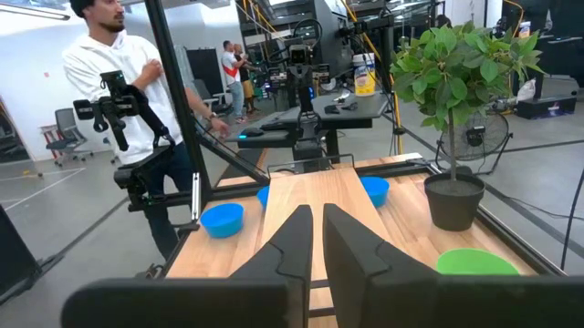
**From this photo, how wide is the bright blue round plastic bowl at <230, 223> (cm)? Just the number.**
10.6

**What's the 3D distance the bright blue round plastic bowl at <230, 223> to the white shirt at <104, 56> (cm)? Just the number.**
96.6

